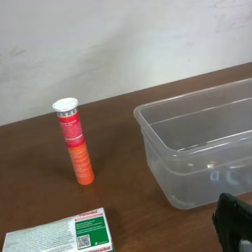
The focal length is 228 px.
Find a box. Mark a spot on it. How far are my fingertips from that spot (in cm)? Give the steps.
Where the fingertips would meet: at (105, 207), depth ~ 9.5 cm
Box: at (59, 234), depth ~ 25.2 cm
Forward = object depth - fingertip depth = 25.2 - 9.5 = 15.7 cm
Right of the fingertips ~ -5.3 cm
Down from the fingertips ~ 8.7 cm
Total distance = sqrt(forward**2 + right**2 + down**2) = sqrt(15.7**2 + (-5.3)**2 + 8.7**2) = 18.7 cm
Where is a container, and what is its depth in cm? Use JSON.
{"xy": [177, 164], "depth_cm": 24.4}
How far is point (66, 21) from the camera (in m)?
0.544
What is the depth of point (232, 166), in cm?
26.1
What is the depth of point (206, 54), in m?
0.666
